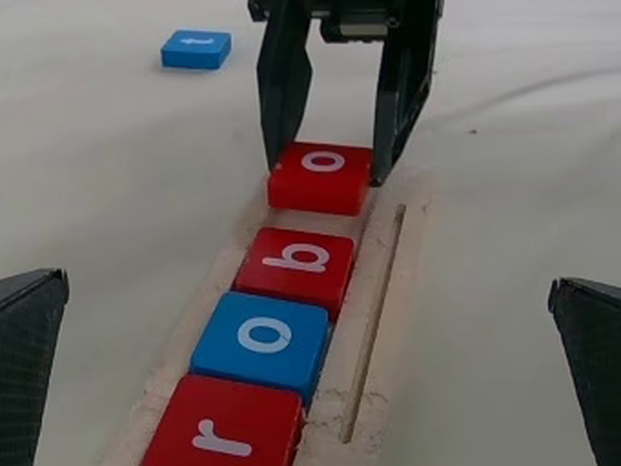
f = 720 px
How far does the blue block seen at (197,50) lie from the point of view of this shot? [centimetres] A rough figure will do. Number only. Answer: 34
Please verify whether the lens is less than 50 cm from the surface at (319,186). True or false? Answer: true
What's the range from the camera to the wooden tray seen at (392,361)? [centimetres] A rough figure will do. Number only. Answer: 18
